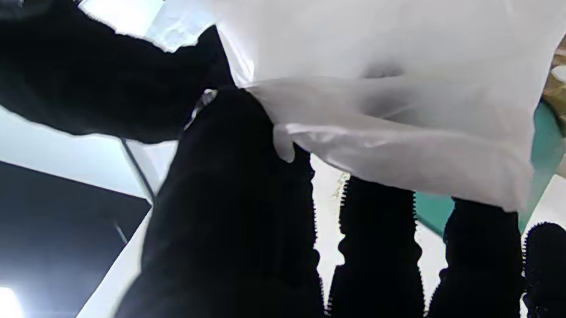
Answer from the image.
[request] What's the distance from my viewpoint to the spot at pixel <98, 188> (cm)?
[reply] Roughly 350.6 centimetres.
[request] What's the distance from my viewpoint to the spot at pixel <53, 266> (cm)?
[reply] Roughly 298.5 centimetres.
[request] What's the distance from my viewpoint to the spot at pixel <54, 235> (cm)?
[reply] Roughly 310.6 centimetres.
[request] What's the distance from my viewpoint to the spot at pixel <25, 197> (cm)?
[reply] Roughly 313.9 centimetres.
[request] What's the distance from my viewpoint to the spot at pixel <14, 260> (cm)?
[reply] Roughly 285.9 centimetres.
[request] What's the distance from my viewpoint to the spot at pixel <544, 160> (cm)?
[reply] Roughly 34.1 centimetres.
